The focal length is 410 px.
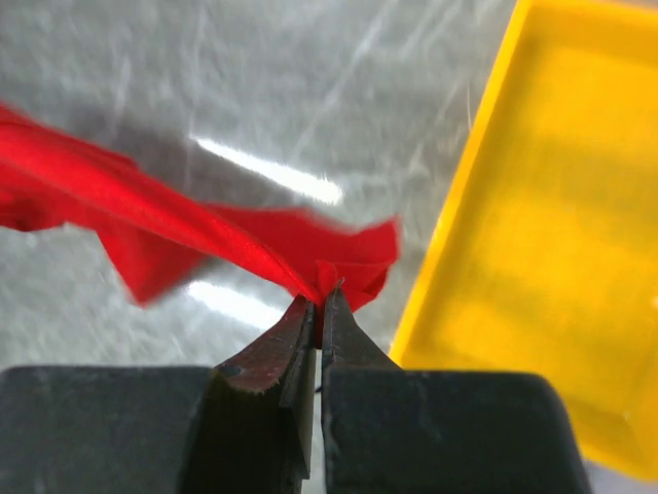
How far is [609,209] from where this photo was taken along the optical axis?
1.293 ft

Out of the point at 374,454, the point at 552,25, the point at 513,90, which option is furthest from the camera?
the point at 513,90

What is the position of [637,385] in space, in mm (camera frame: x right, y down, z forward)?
(290, 136, 386)

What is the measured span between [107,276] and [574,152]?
1.859 feet

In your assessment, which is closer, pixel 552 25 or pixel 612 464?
pixel 612 464

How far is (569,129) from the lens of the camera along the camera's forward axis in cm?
40.1

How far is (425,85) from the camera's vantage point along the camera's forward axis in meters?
0.433

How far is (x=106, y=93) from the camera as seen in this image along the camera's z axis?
520mm

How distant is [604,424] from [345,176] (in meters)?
0.356

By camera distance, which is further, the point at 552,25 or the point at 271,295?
the point at 271,295

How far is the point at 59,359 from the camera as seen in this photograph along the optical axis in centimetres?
54.3

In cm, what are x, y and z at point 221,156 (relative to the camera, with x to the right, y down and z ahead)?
(-13.9, -10.6, 48.6)

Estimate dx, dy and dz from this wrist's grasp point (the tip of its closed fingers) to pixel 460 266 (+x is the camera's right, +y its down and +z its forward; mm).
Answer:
(135, 4, 277)

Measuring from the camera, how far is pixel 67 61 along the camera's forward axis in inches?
21.00

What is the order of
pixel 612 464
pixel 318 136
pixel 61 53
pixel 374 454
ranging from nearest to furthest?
pixel 374 454 < pixel 612 464 < pixel 318 136 < pixel 61 53

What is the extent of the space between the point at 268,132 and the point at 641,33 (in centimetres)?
37.0

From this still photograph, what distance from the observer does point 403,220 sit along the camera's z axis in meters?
0.440

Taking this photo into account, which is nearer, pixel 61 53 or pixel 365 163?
pixel 365 163

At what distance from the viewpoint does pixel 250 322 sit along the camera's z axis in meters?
0.480

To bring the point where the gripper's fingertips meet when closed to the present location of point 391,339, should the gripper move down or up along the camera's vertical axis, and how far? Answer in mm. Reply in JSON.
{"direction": "down", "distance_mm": 85}

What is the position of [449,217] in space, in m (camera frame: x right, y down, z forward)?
(0.104, -0.025, 0.372)

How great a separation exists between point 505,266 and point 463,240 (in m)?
0.050

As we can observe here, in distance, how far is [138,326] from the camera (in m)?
0.514

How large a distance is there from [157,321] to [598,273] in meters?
0.503

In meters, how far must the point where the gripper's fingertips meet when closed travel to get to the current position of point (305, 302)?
0.022

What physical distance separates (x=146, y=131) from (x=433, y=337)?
16.84 inches

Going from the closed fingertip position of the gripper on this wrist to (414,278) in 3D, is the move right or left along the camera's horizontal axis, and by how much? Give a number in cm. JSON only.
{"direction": "right", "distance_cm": 8.9}
